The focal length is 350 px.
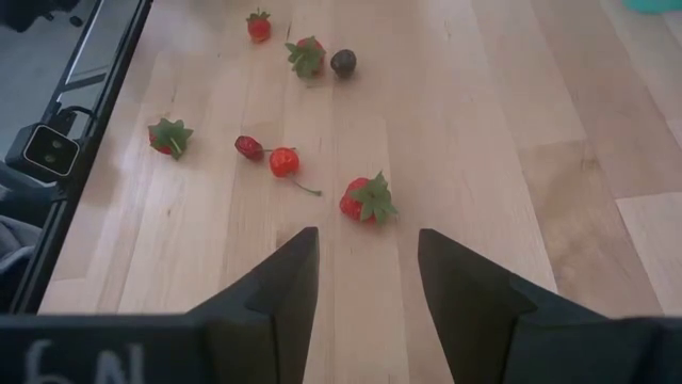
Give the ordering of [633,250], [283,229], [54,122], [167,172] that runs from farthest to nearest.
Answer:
[54,122] → [167,172] → [283,229] → [633,250]

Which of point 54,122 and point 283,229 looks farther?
point 54,122

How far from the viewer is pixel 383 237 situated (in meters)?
0.250

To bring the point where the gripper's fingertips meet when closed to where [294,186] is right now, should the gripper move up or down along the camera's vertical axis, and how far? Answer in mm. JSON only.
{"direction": "up", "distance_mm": 23}

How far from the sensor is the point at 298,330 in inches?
2.92

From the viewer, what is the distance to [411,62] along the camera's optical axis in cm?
31.6

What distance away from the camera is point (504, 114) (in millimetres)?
266

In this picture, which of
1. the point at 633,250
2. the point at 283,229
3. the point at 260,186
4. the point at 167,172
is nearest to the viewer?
the point at 633,250

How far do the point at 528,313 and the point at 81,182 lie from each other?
0.438m

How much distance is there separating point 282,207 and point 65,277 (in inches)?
8.67

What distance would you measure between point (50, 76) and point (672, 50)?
3002 mm

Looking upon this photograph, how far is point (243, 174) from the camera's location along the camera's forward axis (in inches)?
12.27

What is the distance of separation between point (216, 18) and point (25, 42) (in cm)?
319.8

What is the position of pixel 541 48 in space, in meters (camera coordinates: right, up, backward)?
(0.169, 0.118, -0.283)

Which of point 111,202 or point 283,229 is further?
point 111,202

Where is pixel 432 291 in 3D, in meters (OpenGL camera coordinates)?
(0.026, -0.027, -0.094)

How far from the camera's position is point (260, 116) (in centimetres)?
33.8

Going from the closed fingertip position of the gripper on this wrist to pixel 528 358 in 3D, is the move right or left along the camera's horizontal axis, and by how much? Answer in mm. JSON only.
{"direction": "right", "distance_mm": 20}

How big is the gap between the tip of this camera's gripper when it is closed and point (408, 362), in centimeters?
13.6

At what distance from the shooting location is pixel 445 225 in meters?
0.241

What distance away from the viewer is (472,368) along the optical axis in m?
0.074

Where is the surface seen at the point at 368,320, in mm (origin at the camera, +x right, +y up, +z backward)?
(20, -85, -227)

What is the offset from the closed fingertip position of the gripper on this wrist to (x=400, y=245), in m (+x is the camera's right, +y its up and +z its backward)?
(0.033, -0.019, -0.134)

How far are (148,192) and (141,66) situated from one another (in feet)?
0.665

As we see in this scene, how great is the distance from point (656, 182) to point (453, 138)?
128 millimetres

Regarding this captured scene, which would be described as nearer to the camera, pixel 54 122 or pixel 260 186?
pixel 260 186

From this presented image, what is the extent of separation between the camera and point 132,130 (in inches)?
15.15
